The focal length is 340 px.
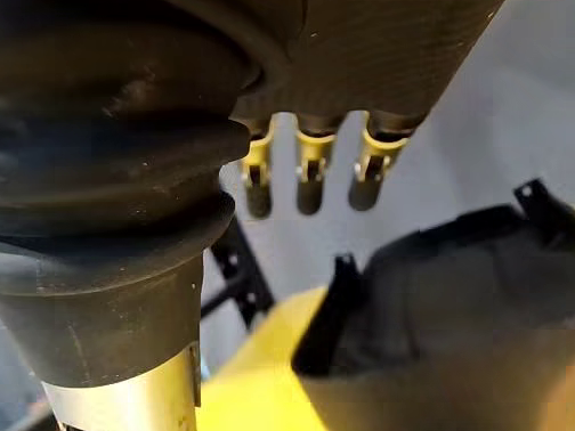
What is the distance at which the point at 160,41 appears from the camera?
49mm

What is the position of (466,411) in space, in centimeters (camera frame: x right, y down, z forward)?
(6.1, 6.7, 11.7)

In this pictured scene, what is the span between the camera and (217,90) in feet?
0.205

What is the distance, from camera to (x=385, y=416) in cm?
12.8

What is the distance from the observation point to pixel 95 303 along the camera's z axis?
60 millimetres

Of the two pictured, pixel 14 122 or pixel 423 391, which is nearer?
pixel 14 122

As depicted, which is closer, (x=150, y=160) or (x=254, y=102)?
(x=150, y=160)

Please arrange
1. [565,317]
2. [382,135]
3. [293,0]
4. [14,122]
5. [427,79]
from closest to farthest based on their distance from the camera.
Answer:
[14,122]
[293,0]
[427,79]
[382,135]
[565,317]

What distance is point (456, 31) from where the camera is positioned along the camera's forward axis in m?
0.080

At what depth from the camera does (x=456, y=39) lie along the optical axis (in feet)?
0.271

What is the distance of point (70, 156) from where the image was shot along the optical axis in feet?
0.150

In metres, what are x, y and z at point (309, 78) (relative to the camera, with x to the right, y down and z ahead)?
(0.005, -0.034, 0.090)

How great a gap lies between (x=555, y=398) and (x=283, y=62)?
0.438 ft

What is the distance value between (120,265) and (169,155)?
2.0 centimetres

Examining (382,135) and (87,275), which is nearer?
(87,275)

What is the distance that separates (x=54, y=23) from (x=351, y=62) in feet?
0.206

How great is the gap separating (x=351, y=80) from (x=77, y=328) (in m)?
0.084

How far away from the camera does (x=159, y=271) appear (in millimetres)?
60

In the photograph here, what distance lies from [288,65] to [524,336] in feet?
0.343

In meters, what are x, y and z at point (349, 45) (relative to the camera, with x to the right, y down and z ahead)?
(0.013, -0.037, 0.081)

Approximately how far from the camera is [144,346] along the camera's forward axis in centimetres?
6.8

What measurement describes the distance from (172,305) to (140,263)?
0.017 metres

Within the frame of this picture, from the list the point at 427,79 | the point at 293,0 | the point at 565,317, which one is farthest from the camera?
the point at 565,317
